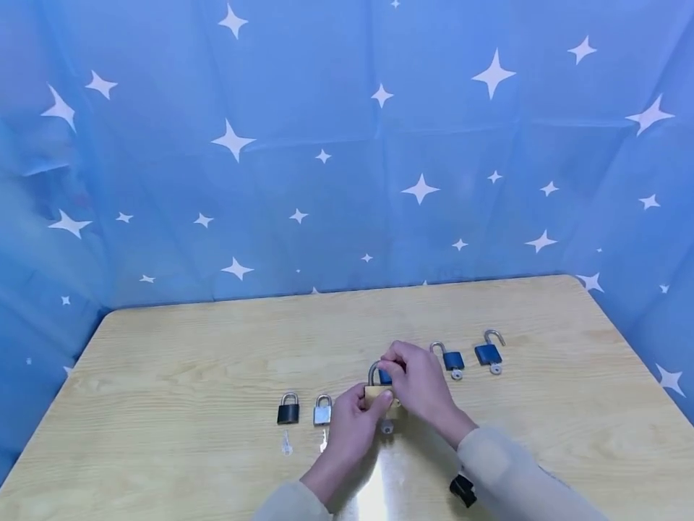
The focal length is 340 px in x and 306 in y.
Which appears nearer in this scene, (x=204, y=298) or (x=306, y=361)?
(x=306, y=361)

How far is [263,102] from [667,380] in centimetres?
78.5

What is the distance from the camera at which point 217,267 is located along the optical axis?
0.669 meters

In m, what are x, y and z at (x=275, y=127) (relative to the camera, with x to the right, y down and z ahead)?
(-0.100, -0.207, 0.489)

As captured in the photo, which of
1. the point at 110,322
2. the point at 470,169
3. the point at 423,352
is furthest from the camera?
the point at 110,322

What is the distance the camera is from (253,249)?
0.648 metres

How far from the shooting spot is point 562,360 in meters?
0.562

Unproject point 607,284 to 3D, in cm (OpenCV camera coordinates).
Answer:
(52.1, 5.4, 64.7)

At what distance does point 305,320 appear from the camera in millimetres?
681

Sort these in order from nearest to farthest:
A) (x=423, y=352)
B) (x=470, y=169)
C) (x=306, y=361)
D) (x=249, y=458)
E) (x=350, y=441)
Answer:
1. (x=350, y=441)
2. (x=423, y=352)
3. (x=249, y=458)
4. (x=470, y=169)
5. (x=306, y=361)

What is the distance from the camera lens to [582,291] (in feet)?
2.214

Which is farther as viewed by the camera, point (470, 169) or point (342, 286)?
point (342, 286)

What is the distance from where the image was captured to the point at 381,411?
0.445 meters

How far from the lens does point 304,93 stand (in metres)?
0.463

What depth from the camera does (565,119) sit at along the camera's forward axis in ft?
1.601

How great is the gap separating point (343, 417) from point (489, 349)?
12.04 inches

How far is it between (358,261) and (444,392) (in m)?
0.327

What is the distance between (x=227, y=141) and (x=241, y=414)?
0.455m

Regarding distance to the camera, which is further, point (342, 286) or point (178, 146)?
point (342, 286)

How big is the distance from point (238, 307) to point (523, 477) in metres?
0.581

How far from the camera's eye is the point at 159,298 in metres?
0.718

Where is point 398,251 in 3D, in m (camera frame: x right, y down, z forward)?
(0.103, -0.019, 0.667)

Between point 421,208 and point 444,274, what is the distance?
0.624 feet
